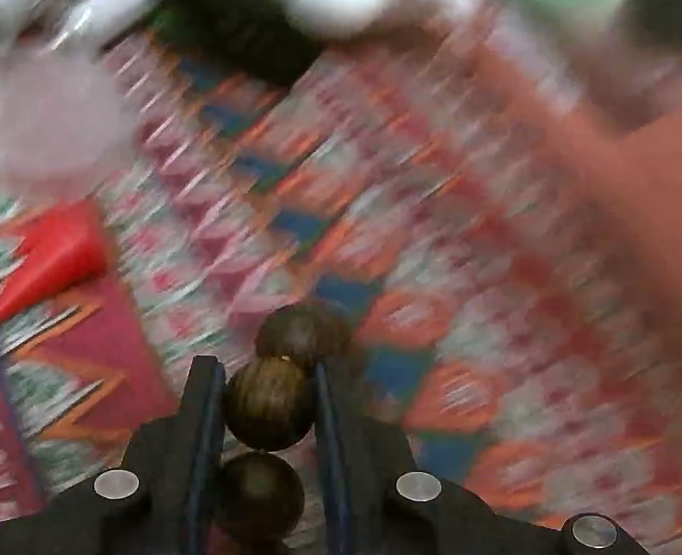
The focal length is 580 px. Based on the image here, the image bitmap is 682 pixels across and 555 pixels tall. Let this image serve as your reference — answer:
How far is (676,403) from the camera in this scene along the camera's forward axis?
0.914 ft

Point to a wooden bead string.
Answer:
(269,415)

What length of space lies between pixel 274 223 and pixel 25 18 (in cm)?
16.9

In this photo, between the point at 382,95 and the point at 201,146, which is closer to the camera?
the point at 201,146

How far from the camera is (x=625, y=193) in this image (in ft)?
1.11

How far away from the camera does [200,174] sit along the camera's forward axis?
25.0 centimetres

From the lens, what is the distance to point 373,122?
1.070ft

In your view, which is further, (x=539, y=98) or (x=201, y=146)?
(x=539, y=98)

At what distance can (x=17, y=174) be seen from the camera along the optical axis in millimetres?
198

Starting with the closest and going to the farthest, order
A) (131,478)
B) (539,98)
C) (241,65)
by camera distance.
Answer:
1. (131,478)
2. (241,65)
3. (539,98)

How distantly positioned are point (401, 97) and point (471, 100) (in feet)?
0.22

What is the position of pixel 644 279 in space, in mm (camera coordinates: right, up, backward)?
(193, -5, -334)

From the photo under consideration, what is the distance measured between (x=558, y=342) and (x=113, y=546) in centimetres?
24.8

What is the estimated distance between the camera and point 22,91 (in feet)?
0.73

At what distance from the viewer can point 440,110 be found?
1.201ft

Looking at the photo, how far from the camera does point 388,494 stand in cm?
7.3

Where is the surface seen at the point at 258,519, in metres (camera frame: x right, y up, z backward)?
(-0.014, -0.045, -0.100)

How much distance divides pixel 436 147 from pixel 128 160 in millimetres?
180
